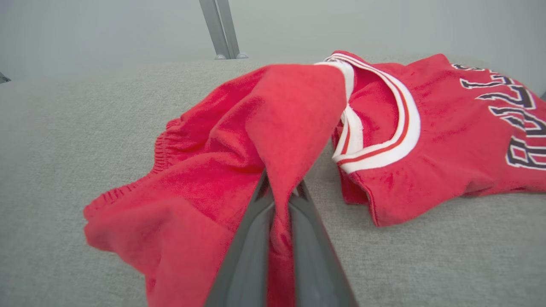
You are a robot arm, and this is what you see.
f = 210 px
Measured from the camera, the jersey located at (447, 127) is 16.6 cm away.
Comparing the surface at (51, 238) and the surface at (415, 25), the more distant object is the surface at (415, 25).
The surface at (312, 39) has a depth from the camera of 57.7 cm.
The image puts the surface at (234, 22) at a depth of 57.1 cm.
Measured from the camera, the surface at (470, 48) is 53.4 cm away.
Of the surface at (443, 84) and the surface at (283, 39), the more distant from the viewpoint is the surface at (283, 39).
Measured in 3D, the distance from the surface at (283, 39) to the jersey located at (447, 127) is 52.9 cm.
